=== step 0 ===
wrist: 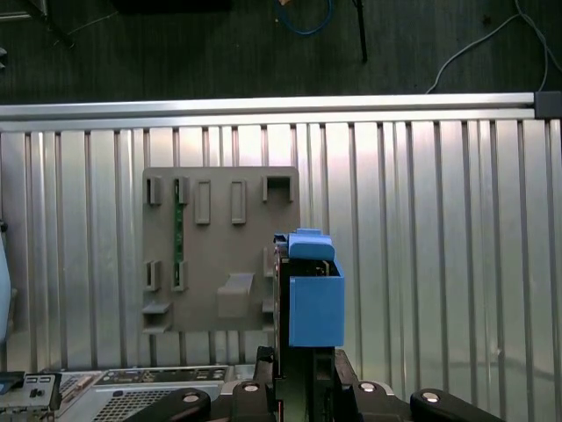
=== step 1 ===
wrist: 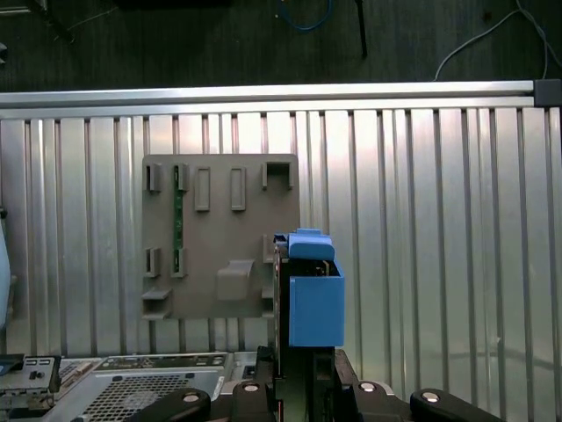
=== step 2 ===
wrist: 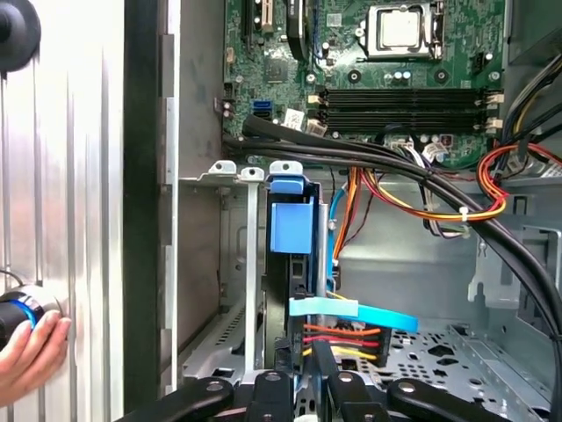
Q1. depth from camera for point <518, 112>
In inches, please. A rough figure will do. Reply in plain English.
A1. It's 11 inches away.

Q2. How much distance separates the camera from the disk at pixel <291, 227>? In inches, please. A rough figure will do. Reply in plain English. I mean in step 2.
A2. About 7 inches.

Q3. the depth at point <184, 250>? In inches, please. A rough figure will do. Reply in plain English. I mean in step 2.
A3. The depth is 10 inches.

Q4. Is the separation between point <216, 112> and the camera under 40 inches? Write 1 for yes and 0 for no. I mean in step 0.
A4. 1

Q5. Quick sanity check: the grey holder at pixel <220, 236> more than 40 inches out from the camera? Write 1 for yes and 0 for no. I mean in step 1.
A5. 0

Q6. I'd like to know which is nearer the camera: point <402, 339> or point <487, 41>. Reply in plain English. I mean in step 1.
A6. point <402, 339>

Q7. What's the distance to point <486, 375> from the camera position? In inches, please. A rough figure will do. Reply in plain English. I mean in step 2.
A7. It's 9 inches away.

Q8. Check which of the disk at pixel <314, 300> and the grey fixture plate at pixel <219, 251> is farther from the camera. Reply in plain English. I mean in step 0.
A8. The grey fixture plate, I'd say.

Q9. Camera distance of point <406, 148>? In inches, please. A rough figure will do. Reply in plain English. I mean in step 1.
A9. Estimated at 19 inches.

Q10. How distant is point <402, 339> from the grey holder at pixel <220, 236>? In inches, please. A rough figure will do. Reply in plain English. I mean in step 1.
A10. That's roughly 11 inches.

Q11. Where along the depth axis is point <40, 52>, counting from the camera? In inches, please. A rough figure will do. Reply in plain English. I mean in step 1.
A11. The depth is 50 inches.

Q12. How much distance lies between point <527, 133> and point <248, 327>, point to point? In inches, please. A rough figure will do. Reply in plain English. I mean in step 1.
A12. 18 inches

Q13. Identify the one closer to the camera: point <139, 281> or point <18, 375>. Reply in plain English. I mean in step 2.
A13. That would be point <139, 281>.

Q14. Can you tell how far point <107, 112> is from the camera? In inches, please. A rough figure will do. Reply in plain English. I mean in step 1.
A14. About 18 inches.

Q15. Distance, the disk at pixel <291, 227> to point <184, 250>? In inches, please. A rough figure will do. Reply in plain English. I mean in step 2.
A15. It's about 4 inches.

